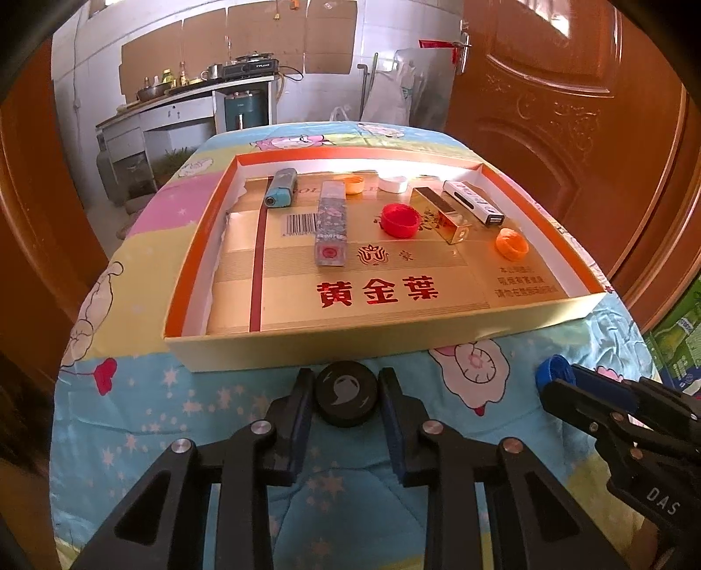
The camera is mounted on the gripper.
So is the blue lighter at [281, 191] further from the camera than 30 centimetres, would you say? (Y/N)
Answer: N
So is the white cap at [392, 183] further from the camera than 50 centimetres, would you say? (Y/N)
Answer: N
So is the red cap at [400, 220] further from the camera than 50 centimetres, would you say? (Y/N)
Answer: N
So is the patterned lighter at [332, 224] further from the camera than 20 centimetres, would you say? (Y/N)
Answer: N
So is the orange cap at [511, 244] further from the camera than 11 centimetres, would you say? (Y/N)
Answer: Y
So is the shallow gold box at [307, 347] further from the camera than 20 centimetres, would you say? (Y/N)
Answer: N
